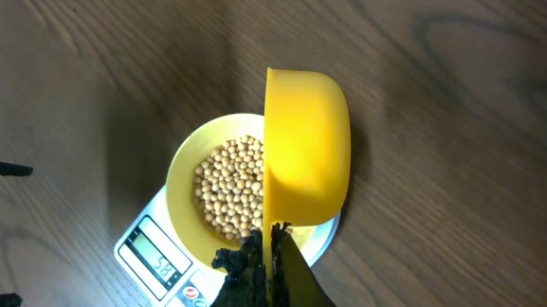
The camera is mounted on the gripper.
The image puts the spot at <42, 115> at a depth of 35.0 centimeters.
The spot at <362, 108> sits 30.2 centimeters from the camera.
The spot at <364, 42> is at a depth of 30.9 centimeters.
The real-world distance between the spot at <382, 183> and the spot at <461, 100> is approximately 10.5 centimeters.
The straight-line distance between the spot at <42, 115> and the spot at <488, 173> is 47.7 centimeters.
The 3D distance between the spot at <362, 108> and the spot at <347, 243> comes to 13.0 centimeters.
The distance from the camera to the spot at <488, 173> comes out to 28.2 centimeters.
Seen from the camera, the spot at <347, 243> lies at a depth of 29.2 centimeters.
